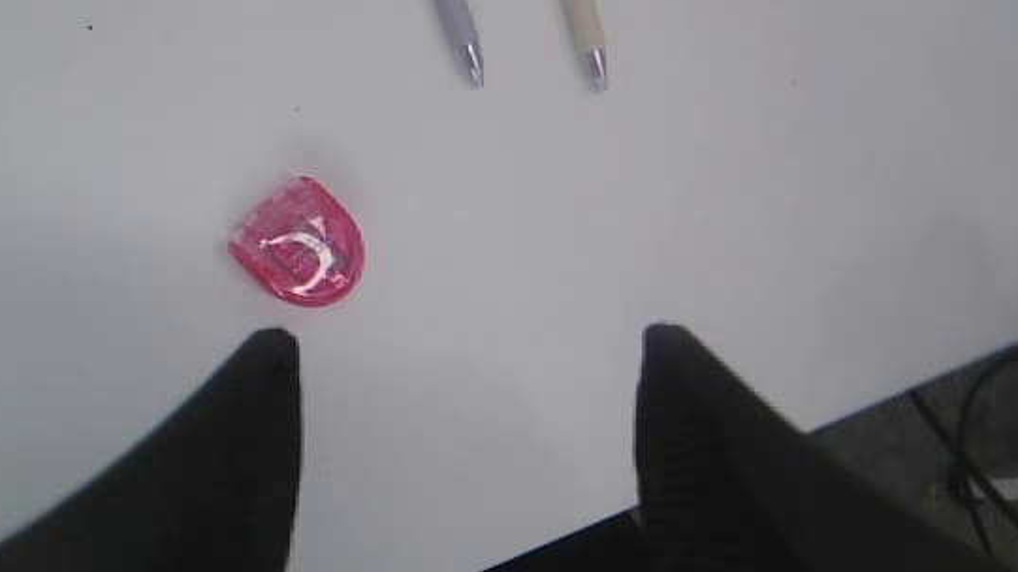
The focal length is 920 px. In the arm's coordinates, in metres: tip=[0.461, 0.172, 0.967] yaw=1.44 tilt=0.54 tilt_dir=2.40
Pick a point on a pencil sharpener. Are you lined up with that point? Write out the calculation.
Pencil sharpener: pixel (300, 245)
Going straight down, the gripper lands at: (269, 284)
Offset right in the picture ≈ 0.009 m
Offset up in the picture ≈ 0.012 m
Picture right, in the arm's axes = (cos(yaw), sin(yaw)) = (cos(1.44), sin(1.44)) = (0.130, 0.991)
Picture up, in the arm's axes = (-sin(yaw), cos(yaw)) = (-0.991, 0.130)
Move = offset right × picture right + offset up × picture up = 0.009 × (0.130, 0.991) + 0.012 × (-0.991, 0.130) = (-0.011, 0.010) m
New position = tip + move = (0.461, 0.172) + (-0.011, 0.010) = (0.450, 0.182) m
Distance to move = √((-0.011)² + 0.010²) = 0.015 m
Lined up (within 0.02 m)? 0.015 < 0.02, so yes
